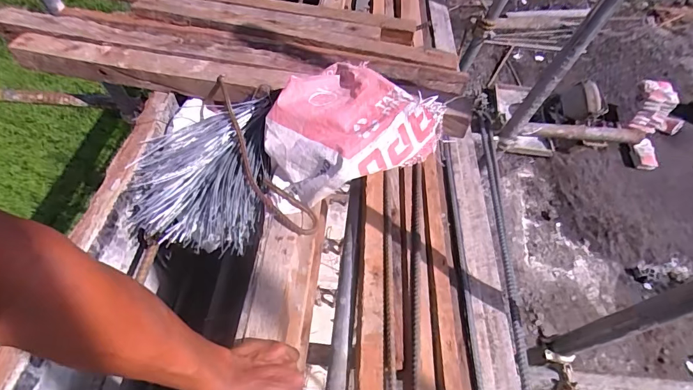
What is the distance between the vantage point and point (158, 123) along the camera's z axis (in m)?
0.711

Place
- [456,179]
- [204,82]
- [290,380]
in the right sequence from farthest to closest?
[456,179], [204,82], [290,380]

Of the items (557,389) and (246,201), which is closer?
(246,201)

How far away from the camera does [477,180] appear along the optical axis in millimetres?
1160

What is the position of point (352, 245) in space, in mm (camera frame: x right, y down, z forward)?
(15, 122, 983)

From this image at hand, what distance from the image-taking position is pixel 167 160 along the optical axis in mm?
641

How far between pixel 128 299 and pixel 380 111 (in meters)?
0.397

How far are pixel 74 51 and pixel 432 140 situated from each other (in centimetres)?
67.9

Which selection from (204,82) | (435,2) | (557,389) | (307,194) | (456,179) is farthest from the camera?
(435,2)

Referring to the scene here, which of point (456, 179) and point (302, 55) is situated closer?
point (302, 55)

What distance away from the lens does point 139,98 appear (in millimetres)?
1361

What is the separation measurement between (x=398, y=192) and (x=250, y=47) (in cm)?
51.6

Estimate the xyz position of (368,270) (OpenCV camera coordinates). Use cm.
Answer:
(5.1, 17.3, 93.9)

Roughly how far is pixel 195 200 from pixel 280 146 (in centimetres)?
15.5

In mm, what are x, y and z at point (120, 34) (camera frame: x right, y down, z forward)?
(-453, -320, 787)

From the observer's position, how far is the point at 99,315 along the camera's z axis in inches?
11.36

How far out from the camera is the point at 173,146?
681 millimetres

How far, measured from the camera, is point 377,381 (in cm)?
80.2

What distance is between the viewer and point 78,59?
728 millimetres

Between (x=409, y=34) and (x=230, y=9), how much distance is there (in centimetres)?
37.7

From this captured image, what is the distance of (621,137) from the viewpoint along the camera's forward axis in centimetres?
132.8

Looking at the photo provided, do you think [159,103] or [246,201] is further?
[159,103]

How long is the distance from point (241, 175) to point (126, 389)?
45.4cm
